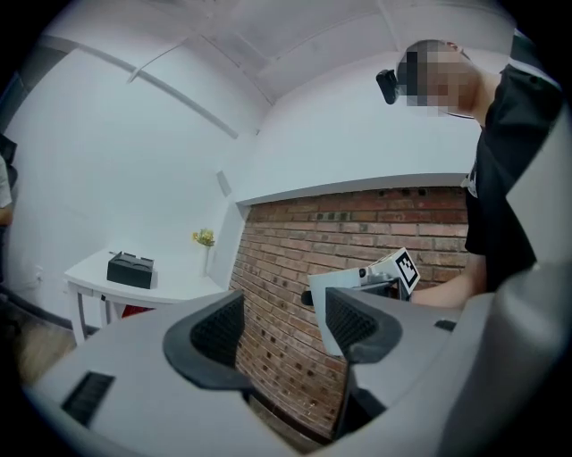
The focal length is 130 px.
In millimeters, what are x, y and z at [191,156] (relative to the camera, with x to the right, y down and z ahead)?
(-790, -605, 924)

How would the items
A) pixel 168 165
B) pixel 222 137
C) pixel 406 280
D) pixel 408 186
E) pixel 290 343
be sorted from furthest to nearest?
pixel 222 137 > pixel 168 165 > pixel 290 343 > pixel 408 186 > pixel 406 280

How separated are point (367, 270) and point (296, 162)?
73.7 cm

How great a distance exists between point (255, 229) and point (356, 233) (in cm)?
74.2

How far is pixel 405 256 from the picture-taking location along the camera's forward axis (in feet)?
0.636

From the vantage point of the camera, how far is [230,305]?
0.066 meters

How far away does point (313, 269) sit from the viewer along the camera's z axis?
65.9 cm

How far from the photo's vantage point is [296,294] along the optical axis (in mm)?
668

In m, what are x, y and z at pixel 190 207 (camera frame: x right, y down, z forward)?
(-0.772, -0.170, 0.964)

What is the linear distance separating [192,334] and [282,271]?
2.494ft

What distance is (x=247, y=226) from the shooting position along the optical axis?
114.6 centimetres

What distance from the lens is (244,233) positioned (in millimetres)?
1139

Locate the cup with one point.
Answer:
(322, 299)

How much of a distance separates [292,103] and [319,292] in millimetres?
1683

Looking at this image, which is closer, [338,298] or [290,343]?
[338,298]

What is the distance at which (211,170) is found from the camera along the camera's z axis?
1065 millimetres

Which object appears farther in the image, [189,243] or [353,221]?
[189,243]

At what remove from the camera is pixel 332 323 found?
80 millimetres
